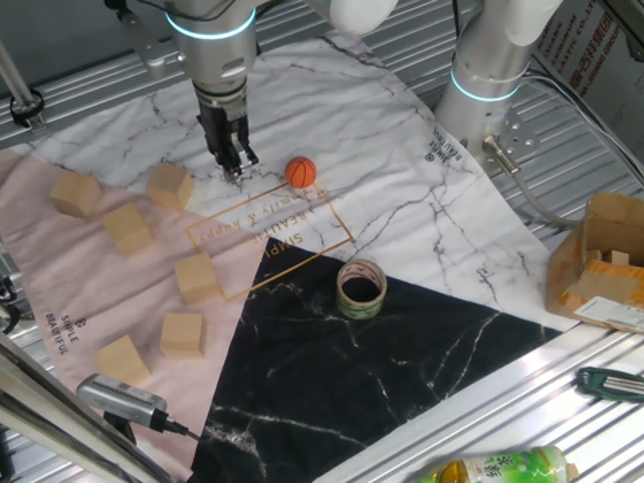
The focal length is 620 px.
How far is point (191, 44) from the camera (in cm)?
69.6
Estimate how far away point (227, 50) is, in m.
0.700
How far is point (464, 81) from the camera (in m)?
1.067
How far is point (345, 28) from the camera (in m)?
0.653
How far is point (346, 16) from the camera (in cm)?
63.4
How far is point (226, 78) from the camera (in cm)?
73.6
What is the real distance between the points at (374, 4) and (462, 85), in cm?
47.7
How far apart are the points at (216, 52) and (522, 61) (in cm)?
55.2
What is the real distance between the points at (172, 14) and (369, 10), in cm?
21.4
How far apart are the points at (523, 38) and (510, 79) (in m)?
0.095
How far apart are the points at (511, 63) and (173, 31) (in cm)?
56.5
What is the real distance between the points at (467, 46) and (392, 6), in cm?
39.4
